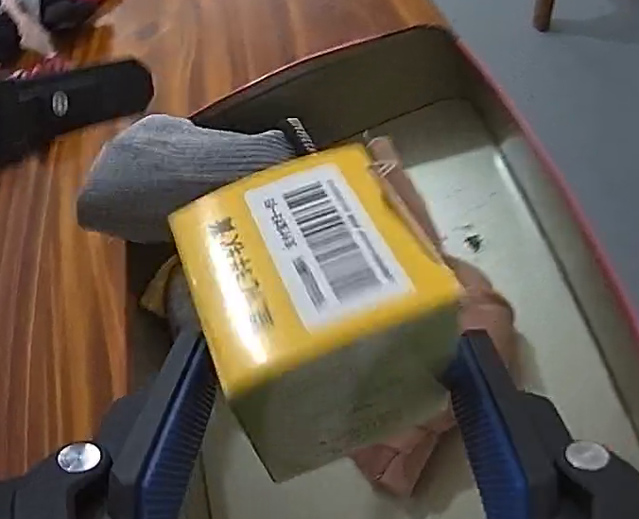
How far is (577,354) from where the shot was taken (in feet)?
0.718

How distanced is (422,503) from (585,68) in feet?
4.177

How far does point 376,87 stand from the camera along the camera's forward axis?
291 mm

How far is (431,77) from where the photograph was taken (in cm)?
28.9

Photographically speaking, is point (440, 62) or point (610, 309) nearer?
point (610, 309)

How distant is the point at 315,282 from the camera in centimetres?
9.6

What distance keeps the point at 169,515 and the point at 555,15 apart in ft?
5.047

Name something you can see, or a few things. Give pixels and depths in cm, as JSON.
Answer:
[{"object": "yellow box", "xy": [314, 279], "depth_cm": 9.6}]

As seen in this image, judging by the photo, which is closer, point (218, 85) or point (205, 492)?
point (205, 492)

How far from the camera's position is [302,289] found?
9.5 cm

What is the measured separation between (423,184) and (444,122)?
0.131 ft

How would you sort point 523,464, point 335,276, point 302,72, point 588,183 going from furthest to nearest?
point 588,183 → point 302,72 → point 335,276 → point 523,464

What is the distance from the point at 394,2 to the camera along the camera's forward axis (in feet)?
1.206

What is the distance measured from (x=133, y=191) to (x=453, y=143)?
0.530 feet

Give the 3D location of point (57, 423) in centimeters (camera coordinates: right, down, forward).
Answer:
(-14.5, 9.4, 29.3)

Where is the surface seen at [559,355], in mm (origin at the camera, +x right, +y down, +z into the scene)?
(97, 41, 222)

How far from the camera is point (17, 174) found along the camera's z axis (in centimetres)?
42.6

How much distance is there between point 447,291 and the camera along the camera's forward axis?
9.1cm
